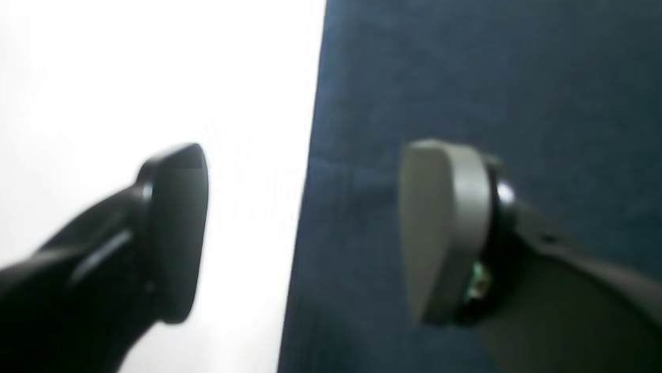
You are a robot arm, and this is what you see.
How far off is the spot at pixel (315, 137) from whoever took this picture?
22 cm.
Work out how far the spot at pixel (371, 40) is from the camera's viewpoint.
23 cm.
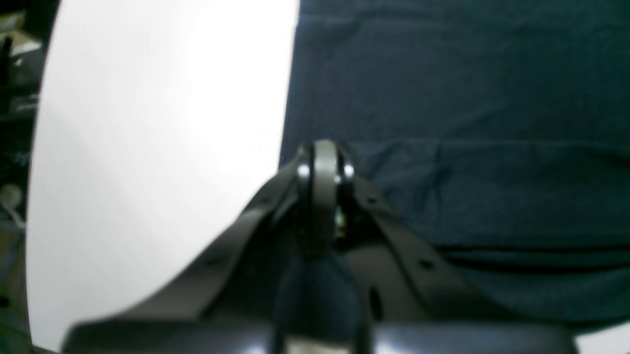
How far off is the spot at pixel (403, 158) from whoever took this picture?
19 cm.
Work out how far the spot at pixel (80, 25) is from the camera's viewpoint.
23 cm.
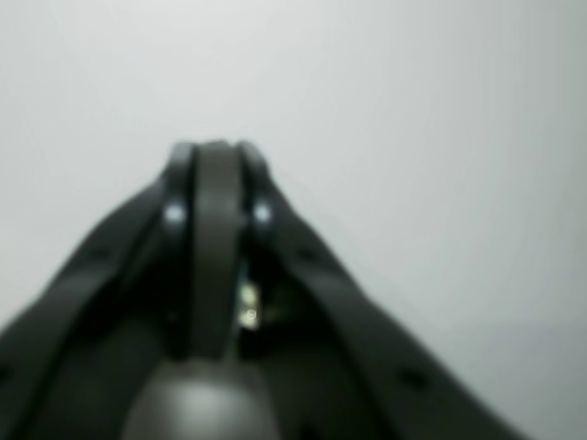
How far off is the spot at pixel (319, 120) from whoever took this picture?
13 cm.
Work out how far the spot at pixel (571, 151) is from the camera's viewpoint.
14 cm.
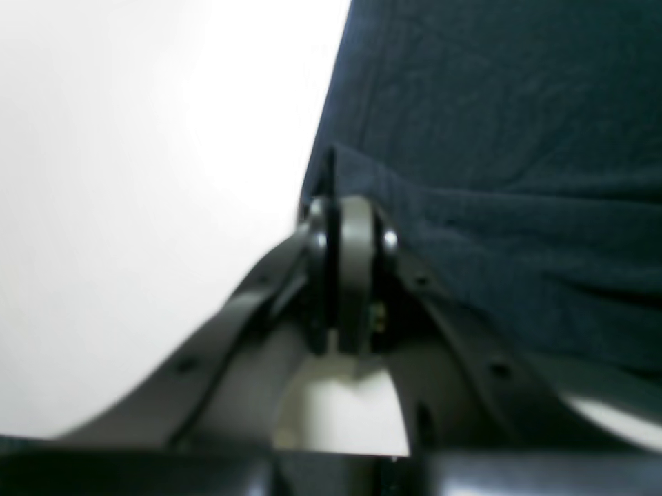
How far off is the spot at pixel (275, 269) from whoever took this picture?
9 cm.
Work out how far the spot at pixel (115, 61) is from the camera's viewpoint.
16 cm.
